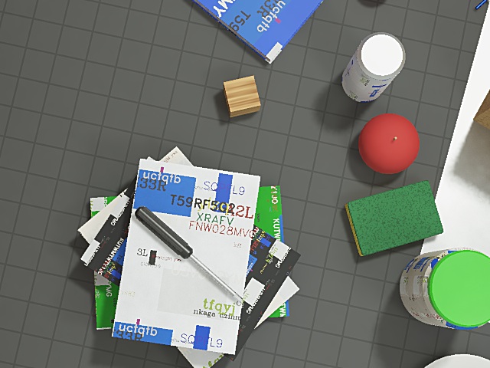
Question: distance from camera to the jar located at (448,288)? In centimetres, please. Digits only.
Answer: 97.8

Question: How far from the camera would you say the sponge located at (393,218) is? In centimetres, please. Digits only.
Answer: 111.3

Question: Based on this photo, what's the distance between the screwdriver located at (177,244) and the block located at (241,96)? In centimetres, please. Digits only.
Answer: 20.0

